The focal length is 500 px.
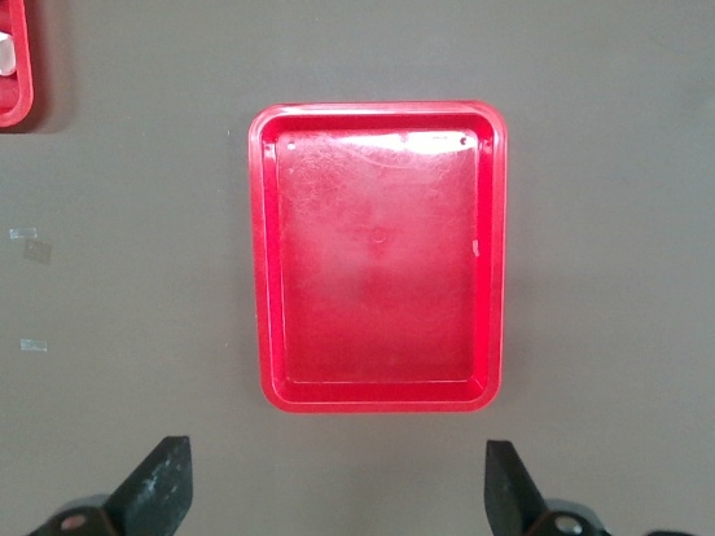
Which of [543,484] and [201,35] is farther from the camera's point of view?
[543,484]

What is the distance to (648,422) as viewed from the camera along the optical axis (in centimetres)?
57.2

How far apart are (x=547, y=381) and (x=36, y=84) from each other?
0.656 metres

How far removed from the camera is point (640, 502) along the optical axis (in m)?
0.589

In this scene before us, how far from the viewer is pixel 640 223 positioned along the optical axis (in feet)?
1.762

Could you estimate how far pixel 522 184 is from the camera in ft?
1.764

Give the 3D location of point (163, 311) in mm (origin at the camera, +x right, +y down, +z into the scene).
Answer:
(-222, 50, 584)

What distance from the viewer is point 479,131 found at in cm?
52.4

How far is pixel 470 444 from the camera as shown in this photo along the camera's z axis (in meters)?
0.589

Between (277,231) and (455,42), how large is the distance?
0.903ft

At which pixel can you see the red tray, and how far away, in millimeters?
(261, 254), 535 millimeters

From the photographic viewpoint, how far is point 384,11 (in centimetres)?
51.9

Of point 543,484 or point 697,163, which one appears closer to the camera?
point 697,163

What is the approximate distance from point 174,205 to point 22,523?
1.481ft

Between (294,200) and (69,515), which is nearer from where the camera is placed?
(69,515)

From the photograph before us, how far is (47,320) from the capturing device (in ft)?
1.946

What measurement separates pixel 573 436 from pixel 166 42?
63.6 cm

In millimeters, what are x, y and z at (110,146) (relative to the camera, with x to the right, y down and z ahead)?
(-271, -133, 557)
